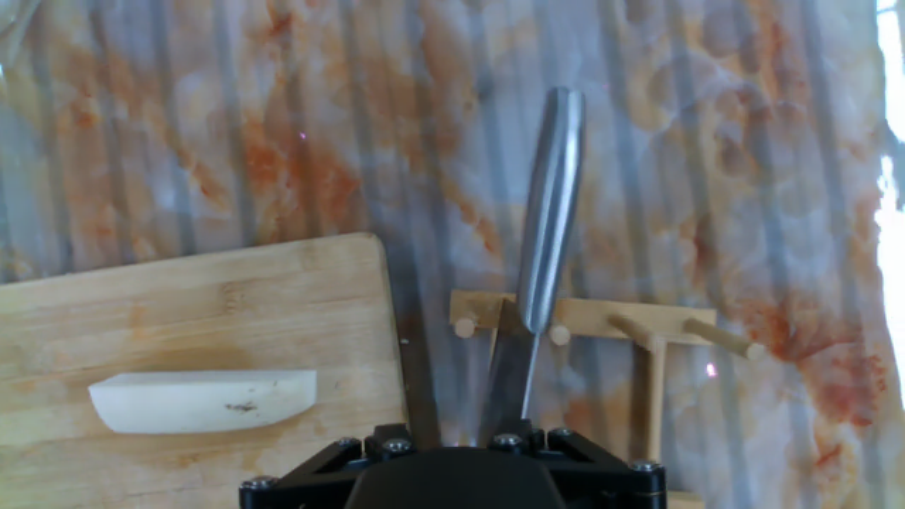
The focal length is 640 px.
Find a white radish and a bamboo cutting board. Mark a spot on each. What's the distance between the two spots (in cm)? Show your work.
White radish: at (190, 402), depth ≈ 35.6 cm
Bamboo cutting board: at (280, 306), depth ≈ 38.8 cm
Difference across the image ≈ 6.6 cm
Depth difference = 38.8 − 35.6 = 3.2 cm
Distance = √(difference across the image² + depth difference²) = √(6.6² + 3.2²) = 7.3 cm
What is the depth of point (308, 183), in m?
0.404
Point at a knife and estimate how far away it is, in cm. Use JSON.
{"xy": [526, 313], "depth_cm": 30.5}
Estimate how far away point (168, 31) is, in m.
0.407
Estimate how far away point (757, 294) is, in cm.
39.1
